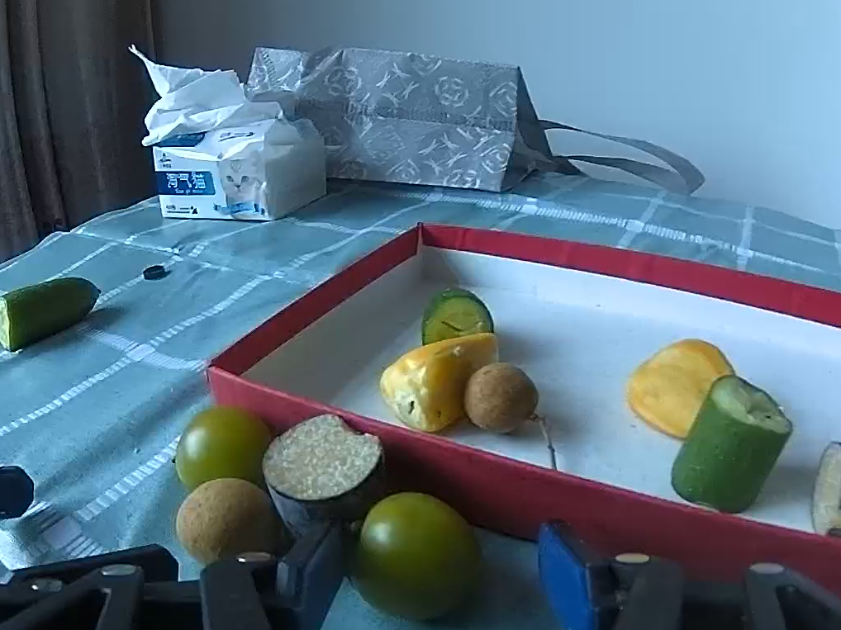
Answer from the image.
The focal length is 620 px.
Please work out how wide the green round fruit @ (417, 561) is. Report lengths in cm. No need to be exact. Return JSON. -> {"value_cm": 3}
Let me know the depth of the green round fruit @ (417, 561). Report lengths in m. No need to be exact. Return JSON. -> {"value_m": 0.15}
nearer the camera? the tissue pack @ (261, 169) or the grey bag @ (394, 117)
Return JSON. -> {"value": "tissue pack"}
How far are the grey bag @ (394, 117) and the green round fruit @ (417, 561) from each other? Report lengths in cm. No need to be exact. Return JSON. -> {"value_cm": 49}
